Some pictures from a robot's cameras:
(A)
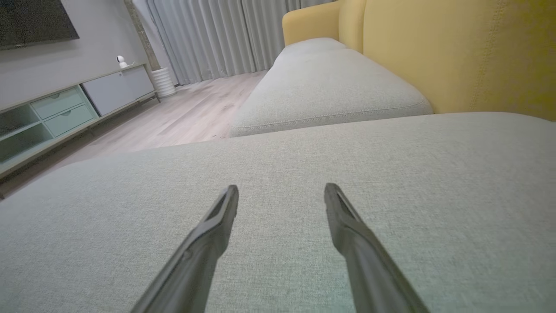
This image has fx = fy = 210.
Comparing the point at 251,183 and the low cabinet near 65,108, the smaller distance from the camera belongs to the point at 251,183.
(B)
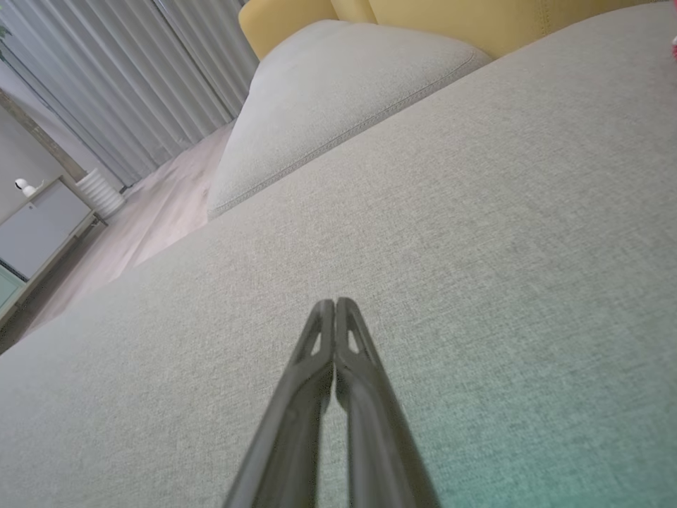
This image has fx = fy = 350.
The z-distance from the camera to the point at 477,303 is 159 millimeters.
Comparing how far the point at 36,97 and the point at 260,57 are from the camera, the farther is the point at 36,97.
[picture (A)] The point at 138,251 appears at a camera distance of 213 millimeters.
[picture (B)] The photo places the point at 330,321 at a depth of 91 millimeters.
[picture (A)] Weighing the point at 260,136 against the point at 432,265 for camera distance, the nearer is the point at 432,265.
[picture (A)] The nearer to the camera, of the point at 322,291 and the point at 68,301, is the point at 322,291.
